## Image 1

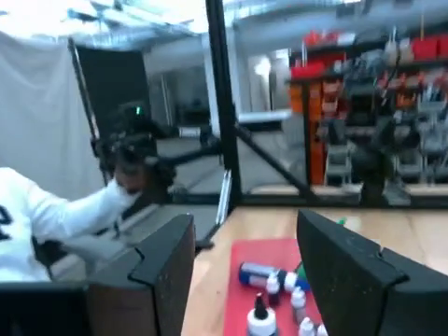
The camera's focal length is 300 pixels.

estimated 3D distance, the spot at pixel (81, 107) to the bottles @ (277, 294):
2.40m
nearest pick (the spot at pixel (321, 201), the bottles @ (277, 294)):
the bottles @ (277, 294)
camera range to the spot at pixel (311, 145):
2.60m
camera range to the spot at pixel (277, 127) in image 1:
2.88m
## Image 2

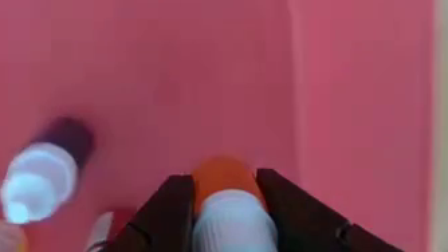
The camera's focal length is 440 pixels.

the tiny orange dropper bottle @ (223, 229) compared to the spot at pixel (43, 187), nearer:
the tiny orange dropper bottle @ (223, 229)
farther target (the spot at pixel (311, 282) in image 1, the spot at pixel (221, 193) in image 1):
the spot at pixel (221, 193) in image 1
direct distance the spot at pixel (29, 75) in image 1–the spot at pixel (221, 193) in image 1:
1.89m
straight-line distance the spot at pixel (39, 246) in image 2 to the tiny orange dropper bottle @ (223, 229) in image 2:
0.11m
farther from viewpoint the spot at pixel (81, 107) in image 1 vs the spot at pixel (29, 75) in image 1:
the spot at pixel (81, 107) in image 1
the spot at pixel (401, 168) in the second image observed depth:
0.16m
